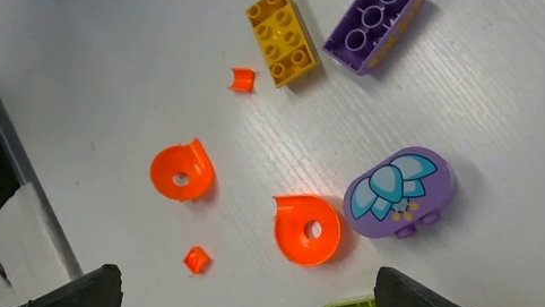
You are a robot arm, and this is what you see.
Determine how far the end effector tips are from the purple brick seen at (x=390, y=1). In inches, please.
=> 7.9 inches
